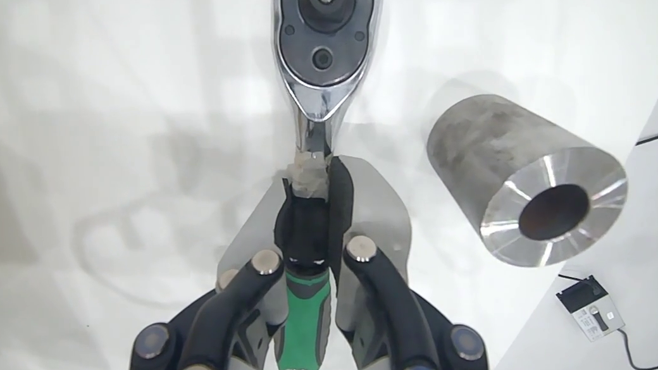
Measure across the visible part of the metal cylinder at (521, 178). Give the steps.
True size ≈ 4.0 cm
Edge pixels: (485, 245), (552, 122)
Apparent size = sqrt((552 - 485)^2 + (245 - 122)^2) = 140 px
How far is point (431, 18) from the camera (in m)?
0.102
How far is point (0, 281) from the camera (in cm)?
17.2
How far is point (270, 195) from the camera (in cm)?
11.3
